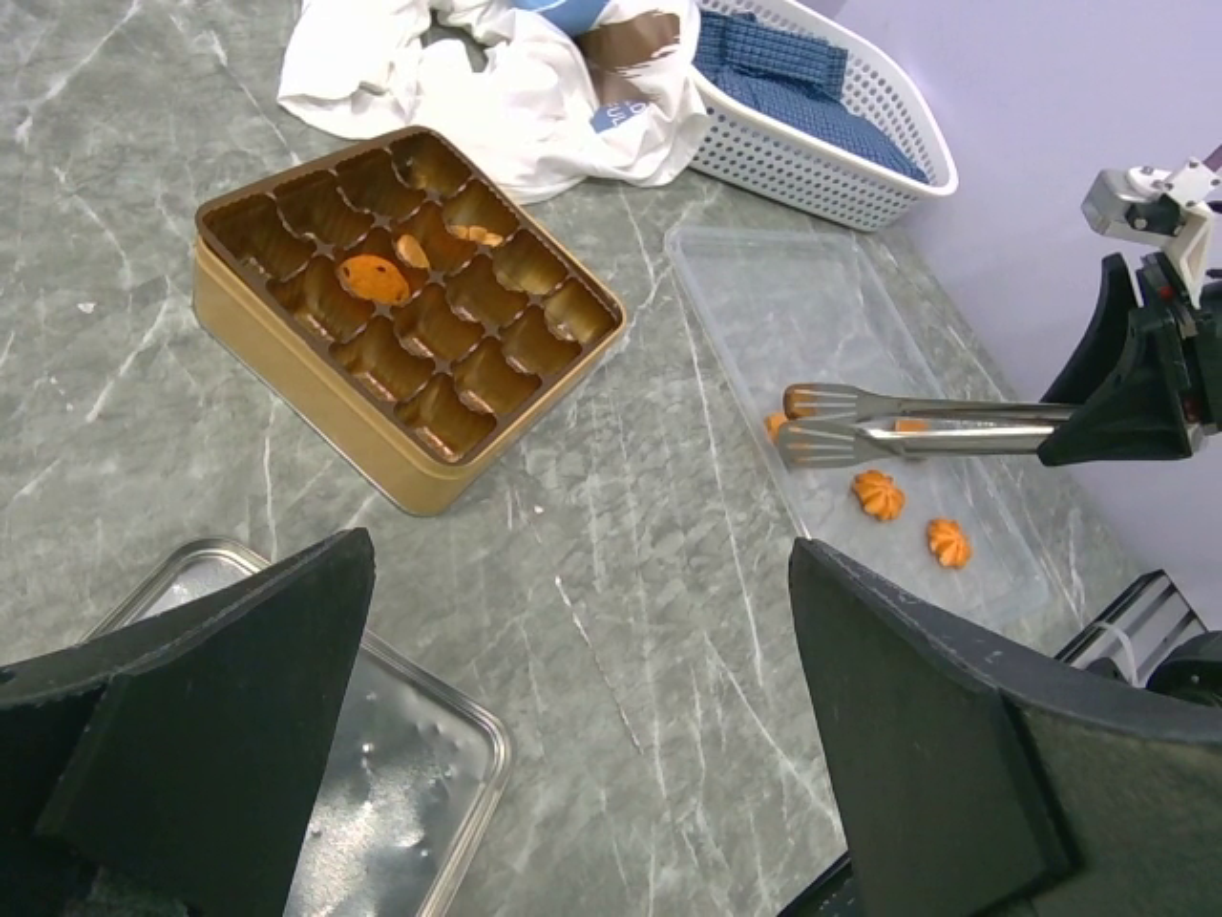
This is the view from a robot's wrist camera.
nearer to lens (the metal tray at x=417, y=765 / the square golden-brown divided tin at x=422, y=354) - the metal tray
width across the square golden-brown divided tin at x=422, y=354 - 18.4 cm
